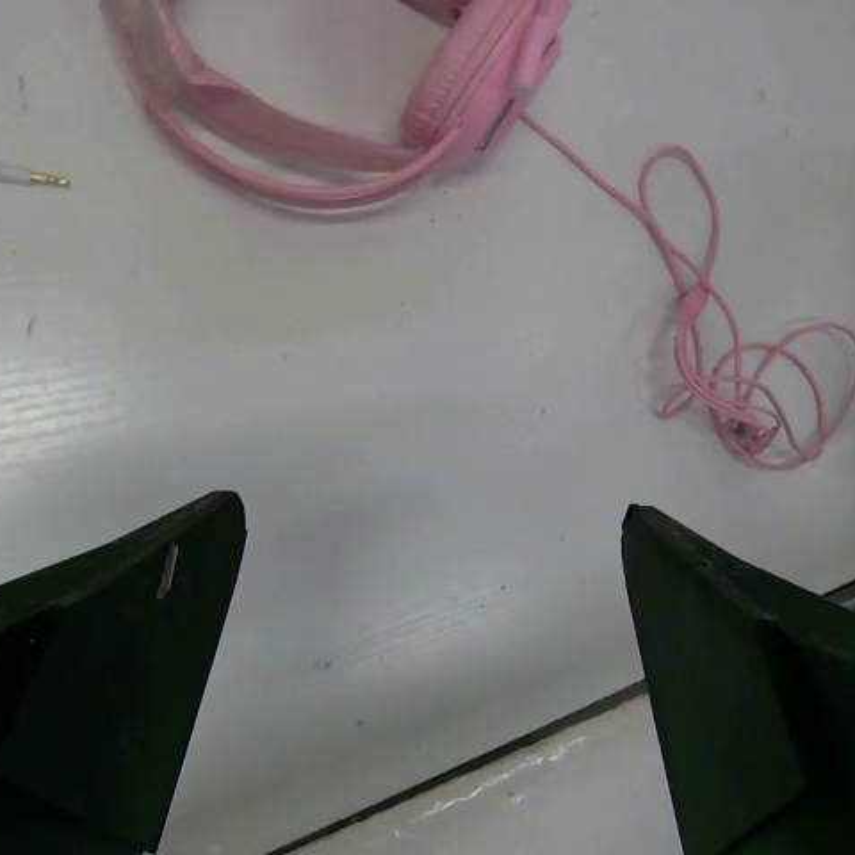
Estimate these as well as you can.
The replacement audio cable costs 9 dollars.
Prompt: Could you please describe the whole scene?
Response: A pair of pink headphones lies on a worn white surface near the top of the view, with its cord loosely tangled on the right. The metal tip of a white plug shows at the left edge. Two dark gripper fingers reach in from the lower corners, and a dark gap runs across the surface near the bottom.

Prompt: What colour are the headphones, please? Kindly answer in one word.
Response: Pink

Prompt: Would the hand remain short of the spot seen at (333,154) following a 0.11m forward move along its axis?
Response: yes

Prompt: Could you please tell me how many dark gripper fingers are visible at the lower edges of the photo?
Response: There are two dark gripper fingers visible.

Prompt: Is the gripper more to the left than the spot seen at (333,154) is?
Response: no

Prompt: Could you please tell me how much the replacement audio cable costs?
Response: 9 dollars

